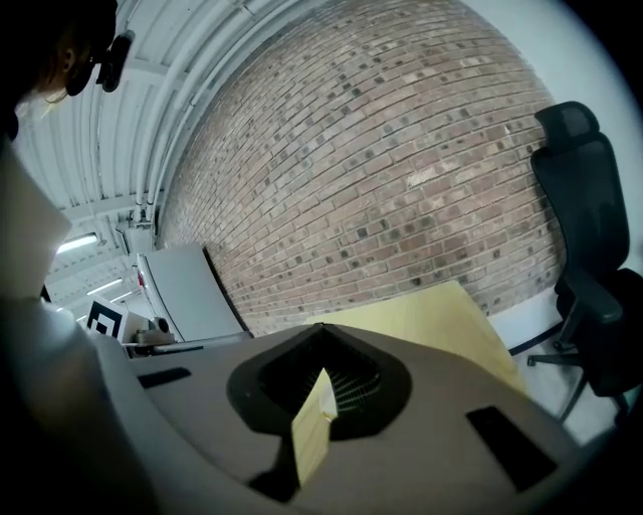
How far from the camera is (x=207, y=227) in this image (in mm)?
1224

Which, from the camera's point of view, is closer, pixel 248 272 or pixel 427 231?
pixel 427 231

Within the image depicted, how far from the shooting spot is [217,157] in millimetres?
945

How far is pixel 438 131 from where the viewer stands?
425mm

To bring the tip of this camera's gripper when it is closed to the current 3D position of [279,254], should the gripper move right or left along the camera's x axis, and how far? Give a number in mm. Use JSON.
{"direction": "left", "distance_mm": 264}

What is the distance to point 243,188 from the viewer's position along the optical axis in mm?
904

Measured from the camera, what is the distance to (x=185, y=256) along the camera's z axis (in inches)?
43.25

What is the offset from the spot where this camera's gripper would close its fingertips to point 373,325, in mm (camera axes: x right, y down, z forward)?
(158, 167, 319)

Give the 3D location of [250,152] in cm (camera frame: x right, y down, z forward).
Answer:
(-46.1, -63.7, 80.7)

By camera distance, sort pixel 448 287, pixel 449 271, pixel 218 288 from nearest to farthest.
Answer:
pixel 448 287 < pixel 449 271 < pixel 218 288

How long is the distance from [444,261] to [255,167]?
44.46 inches

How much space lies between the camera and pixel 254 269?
3.491 feet

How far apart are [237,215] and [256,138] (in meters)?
0.536

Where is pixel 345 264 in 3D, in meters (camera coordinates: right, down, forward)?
(0.108, 0.055, 0.758)

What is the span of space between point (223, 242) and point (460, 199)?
156.5cm

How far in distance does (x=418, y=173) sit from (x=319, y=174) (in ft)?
1.429

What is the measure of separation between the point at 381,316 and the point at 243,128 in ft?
4.285

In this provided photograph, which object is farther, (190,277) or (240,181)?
(190,277)

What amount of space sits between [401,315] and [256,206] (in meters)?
0.946

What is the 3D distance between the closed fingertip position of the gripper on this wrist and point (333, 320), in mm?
503

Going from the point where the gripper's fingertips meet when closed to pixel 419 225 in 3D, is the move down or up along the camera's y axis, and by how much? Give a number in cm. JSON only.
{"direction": "up", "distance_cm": 16.7}

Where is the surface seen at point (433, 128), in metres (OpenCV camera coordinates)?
(0.445, -0.505, 0.429)

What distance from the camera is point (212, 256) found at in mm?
1309

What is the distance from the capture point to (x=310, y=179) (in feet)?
2.315

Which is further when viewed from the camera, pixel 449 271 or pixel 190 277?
pixel 190 277

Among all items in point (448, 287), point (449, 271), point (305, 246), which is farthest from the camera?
point (305, 246)

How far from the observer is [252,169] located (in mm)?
834
